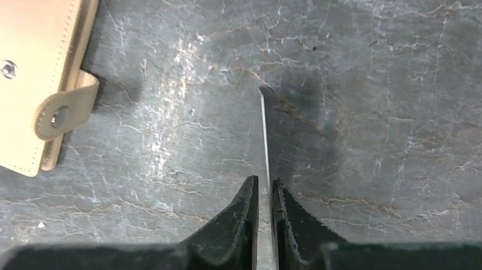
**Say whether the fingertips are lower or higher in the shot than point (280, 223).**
Higher.

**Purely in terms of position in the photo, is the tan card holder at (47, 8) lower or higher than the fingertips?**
Higher.

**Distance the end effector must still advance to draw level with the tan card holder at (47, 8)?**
Approx. 0.068 m.

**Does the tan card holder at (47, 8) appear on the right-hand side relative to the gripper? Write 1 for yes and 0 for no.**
0

